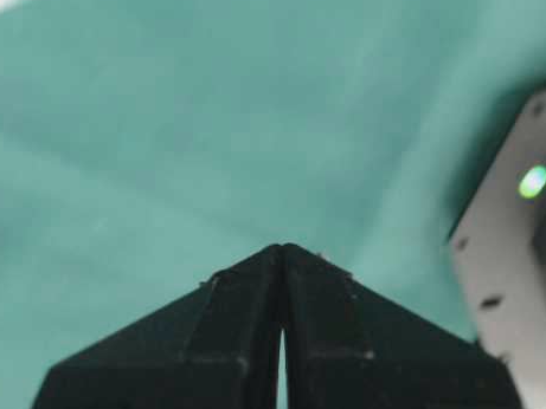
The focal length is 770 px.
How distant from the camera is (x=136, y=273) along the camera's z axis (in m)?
0.462

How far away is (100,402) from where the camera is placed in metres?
0.083

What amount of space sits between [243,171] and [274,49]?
70 mm

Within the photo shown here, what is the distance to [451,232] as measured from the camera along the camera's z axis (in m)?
0.419

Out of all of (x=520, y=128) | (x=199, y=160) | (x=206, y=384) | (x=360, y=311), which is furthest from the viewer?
(x=199, y=160)

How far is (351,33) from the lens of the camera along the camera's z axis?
397 millimetres

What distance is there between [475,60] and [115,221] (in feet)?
0.719

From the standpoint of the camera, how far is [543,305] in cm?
41.8

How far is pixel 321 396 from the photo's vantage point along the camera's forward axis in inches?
3.43

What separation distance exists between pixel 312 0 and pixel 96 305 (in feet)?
0.734

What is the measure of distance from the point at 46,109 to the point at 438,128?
214 millimetres

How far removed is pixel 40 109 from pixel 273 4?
0.141 m

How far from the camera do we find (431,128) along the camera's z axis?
1.348 feet

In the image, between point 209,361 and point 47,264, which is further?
point 47,264

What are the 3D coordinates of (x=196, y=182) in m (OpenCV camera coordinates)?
(-0.043, -0.012, 0.436)

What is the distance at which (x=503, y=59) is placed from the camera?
1.293 ft

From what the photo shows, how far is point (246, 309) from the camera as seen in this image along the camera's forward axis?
0.115m

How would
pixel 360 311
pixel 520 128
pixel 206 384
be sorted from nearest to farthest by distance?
pixel 206 384 < pixel 360 311 < pixel 520 128

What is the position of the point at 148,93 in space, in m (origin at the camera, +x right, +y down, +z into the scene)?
(-0.067, -0.060, 0.420)

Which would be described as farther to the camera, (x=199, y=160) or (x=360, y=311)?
(x=199, y=160)

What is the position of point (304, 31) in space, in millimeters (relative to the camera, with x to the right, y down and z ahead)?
(16, -89, 399)

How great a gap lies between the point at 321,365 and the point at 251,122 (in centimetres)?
33.2

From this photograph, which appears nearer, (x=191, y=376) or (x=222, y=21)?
(x=191, y=376)
